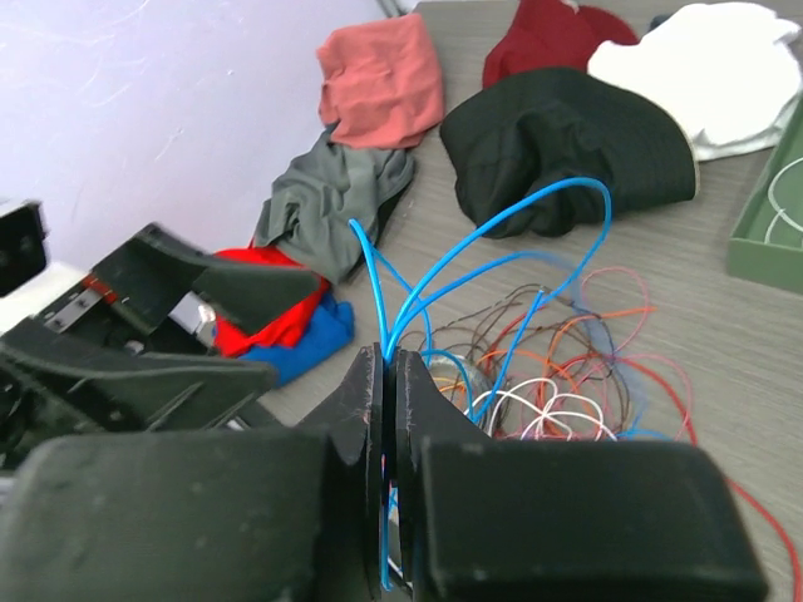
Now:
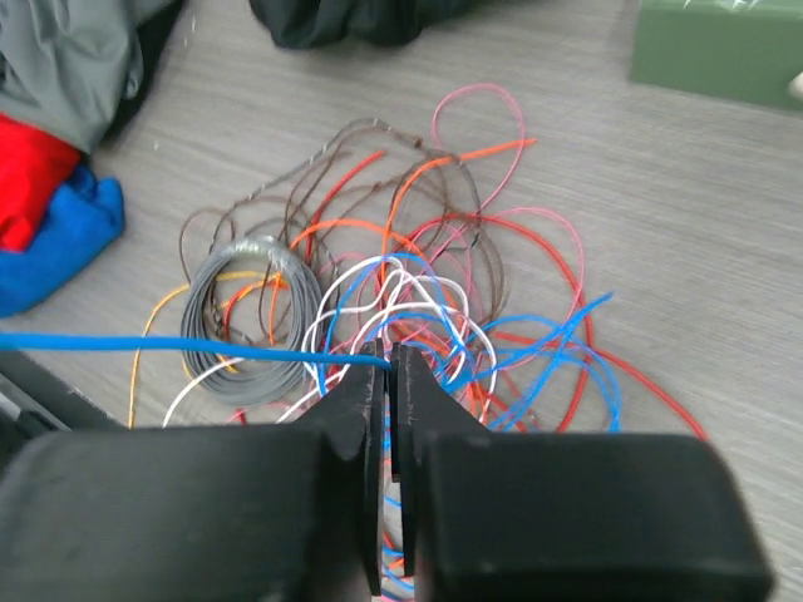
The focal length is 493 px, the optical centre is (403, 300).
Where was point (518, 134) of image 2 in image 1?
[644, 303]
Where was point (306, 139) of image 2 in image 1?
[489, 291]
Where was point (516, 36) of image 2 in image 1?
[643, 236]
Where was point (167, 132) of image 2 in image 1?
[387, 274]
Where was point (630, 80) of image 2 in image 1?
[727, 274]
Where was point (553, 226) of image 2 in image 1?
[668, 370]
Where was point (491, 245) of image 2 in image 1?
[621, 378]
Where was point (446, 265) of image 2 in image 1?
[587, 388]
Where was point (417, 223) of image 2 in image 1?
[567, 357]
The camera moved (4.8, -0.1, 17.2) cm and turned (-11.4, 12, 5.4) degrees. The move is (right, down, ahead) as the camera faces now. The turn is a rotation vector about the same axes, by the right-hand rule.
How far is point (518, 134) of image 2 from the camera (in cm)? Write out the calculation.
Match in image 1: (644, 303)
Lens distortion: small
Without the rotation = (644, 303) rotated by (11.4, -12, -5.4) degrees = (525, 190)
Shift in y = 190 - 134 = 56 px
Pixels from centre = 190 - 300 = -110 px
Depth = (focal length × move down - pixels from centre × move ahead) / shift = (493 × (-0.1) - (-110) × 17.2) / 56 = (-49.3 - (-1892)) / 56 = 1842.7 / 56 = 32.9 cm
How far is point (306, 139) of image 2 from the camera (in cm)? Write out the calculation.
Match in image 1: (489, 291)
Lens distortion: small
Without the rotation = (489, 291) rotated by (11.4, -12, -5.4) degrees = (380, 188)
Shift in x = 380 - 306 = 74 px
Pixels from centre = 380 - 403 = -23 px
Depth = (focal length × move right - pixels from centre × move ahead) / shift = (493 × 4.8 - (-23) × 17.2) / 74 = (2366.4 - (-395.6)) / 74 = 2762 / 74 = 37.3 cm
